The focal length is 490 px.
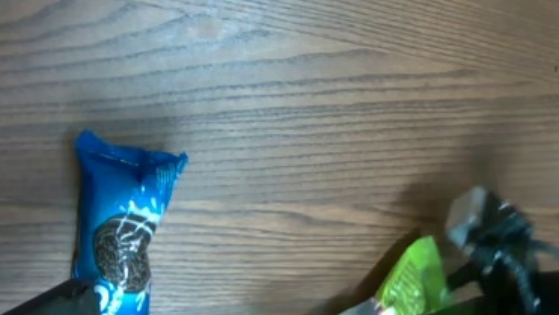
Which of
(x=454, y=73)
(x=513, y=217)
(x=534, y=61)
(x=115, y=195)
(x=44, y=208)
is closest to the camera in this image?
(x=115, y=195)

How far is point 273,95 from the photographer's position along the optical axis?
341mm

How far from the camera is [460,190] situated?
413 millimetres

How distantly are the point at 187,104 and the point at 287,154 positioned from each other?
77mm

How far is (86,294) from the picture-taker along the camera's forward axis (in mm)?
95

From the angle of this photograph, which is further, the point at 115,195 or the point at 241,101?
the point at 241,101

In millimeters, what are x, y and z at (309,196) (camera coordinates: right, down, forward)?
(23, 29, 363)

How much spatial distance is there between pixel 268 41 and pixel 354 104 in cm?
8.1

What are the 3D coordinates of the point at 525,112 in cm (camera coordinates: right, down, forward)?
(22.8, -4.2, 42.7)

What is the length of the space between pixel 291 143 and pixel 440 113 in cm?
13.4

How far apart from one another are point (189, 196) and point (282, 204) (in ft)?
0.22

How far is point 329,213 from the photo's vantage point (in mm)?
371

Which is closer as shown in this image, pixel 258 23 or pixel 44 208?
pixel 44 208

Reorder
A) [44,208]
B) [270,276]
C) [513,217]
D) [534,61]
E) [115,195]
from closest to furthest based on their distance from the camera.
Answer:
[115,195] < [44,208] < [513,217] < [270,276] < [534,61]

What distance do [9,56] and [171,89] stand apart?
86mm

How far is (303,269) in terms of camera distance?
37.1 cm

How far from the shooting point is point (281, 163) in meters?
0.35

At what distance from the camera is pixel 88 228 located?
28.7 centimetres

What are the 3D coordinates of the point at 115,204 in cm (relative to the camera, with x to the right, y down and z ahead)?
(-8.8, 2.5, 28.2)

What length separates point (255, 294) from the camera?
0.36 metres

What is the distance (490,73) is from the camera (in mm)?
406

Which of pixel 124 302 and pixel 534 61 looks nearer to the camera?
pixel 124 302

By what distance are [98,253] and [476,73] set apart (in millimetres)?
316
